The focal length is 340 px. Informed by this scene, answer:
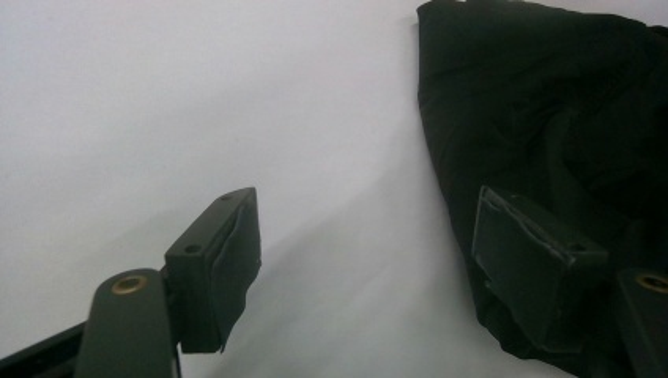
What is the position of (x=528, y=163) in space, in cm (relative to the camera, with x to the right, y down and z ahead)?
(8.5, -1.1, 14.8)

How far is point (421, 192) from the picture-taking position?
0.501 ft

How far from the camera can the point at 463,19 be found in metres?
0.177

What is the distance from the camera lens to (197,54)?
172 mm

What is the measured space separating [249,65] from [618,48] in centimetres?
19.6

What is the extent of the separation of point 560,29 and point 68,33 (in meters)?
0.251

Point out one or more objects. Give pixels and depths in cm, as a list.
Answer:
- cloth [550, 118]: 16.5 cm

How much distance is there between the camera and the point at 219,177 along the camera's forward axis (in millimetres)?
142

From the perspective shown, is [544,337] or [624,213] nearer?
[544,337]

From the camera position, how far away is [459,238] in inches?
5.51

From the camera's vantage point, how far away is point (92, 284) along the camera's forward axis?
11.5 centimetres

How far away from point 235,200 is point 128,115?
0.316 ft

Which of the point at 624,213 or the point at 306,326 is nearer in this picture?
the point at 306,326

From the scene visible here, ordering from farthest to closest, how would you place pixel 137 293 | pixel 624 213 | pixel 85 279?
pixel 624 213 → pixel 85 279 → pixel 137 293

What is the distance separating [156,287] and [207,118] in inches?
4.25

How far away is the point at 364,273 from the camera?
0.132 metres

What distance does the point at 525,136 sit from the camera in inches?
6.15

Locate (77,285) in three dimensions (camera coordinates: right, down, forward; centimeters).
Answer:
(-8.6, 3.3, 11.4)
